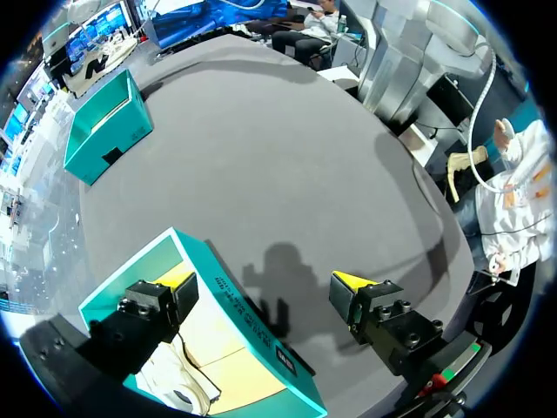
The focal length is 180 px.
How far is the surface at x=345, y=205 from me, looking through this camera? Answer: 38.2cm
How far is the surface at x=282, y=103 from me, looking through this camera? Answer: 47.5cm
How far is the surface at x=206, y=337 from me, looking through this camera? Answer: 28.2cm
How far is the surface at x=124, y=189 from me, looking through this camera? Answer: 38.0cm
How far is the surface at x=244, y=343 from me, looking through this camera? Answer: 17.5cm
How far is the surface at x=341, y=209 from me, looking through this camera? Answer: 37.9cm
